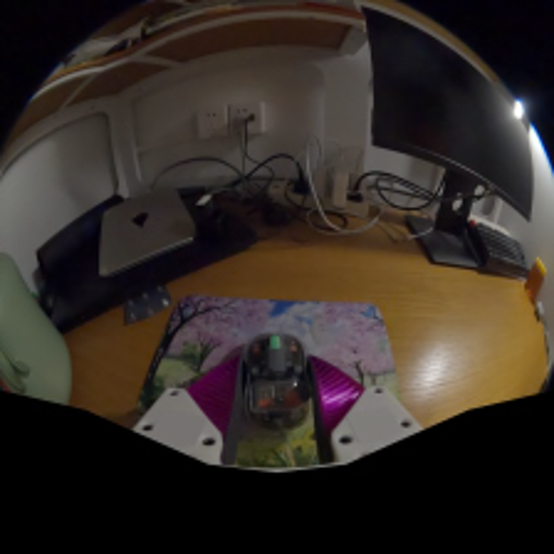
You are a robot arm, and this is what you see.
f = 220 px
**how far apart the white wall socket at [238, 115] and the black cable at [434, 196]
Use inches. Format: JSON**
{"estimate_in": 19.9}

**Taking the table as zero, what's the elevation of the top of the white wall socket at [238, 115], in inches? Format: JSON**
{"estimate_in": 10.0}

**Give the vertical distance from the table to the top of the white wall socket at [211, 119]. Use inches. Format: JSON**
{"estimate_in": 10.0}

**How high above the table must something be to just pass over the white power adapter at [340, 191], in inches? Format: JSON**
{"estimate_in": 4.1}

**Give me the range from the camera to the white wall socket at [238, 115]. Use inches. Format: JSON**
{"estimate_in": 16.3}

